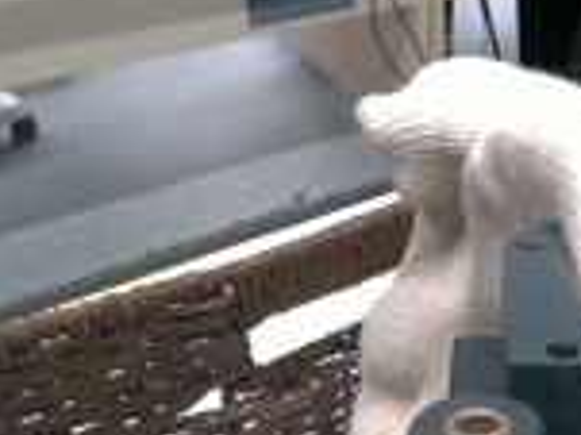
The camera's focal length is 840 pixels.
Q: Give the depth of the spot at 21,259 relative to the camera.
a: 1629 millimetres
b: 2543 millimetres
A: a: 1629 millimetres
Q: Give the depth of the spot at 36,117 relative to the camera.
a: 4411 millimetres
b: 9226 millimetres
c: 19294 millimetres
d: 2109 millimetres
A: d: 2109 millimetres
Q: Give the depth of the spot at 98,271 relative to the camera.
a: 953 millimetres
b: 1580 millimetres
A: b: 1580 millimetres
